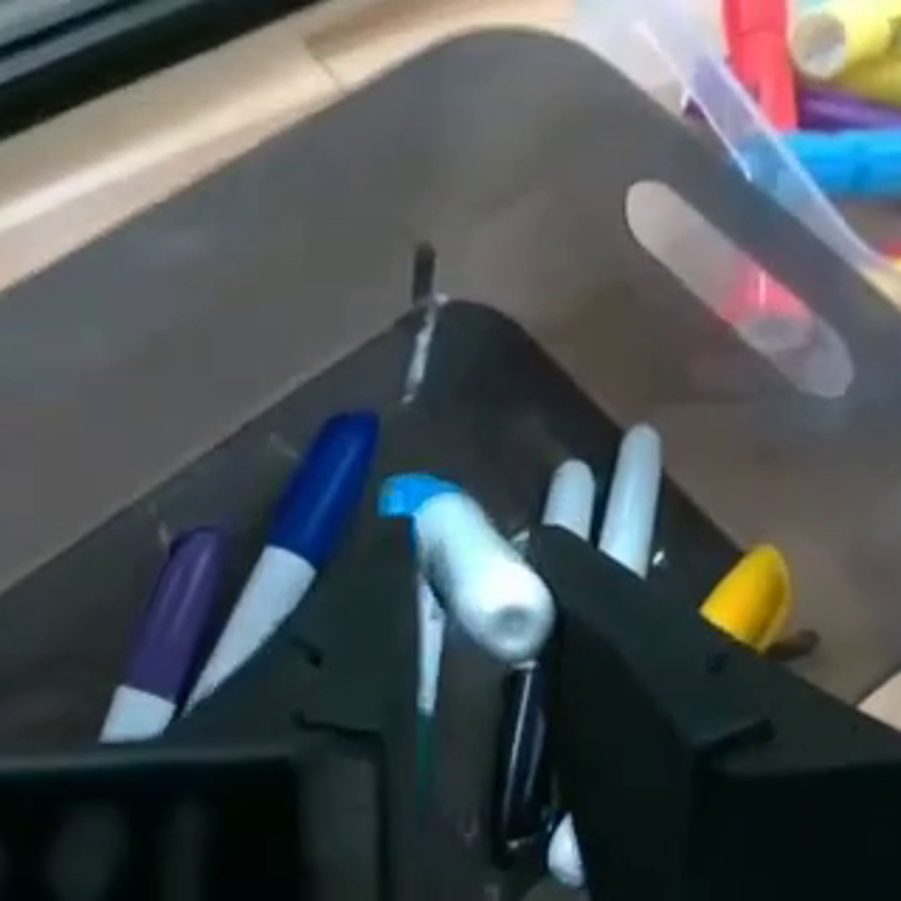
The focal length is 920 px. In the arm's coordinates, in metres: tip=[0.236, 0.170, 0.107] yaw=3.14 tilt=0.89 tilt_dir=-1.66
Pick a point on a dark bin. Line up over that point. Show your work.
Dark bin: at (57, 451)
Going straight down, the gripper lands at: (403, 732)
Error right in the picture ≈ -0.075 m
Error up in the picture ≈ 0.049 m
Picture right, in the arm's axes = (cos(yaw), sin(yaw)) = (cos(3.14), sin(3.14)) = (-1.000, 0.002)
Picture up, in the arm's axes = (-sin(yaw), cos(yaw)) = (-0.002, -1.000)
Move = error right × picture right + error up × picture up = -0.075 × (-1.000, 0.002) + 0.049 × (-0.002, -1.000) = (0.075, -0.049) m
Goal = tip + move = (0.236, 0.170) + (0.075, -0.049) = (0.311, 0.121) m
Distance to move = √(0.075² + (-0.049)²) = 0.090 m
Already lined up (within 0.02 m)? 0.090 ≥ 0.02, so no
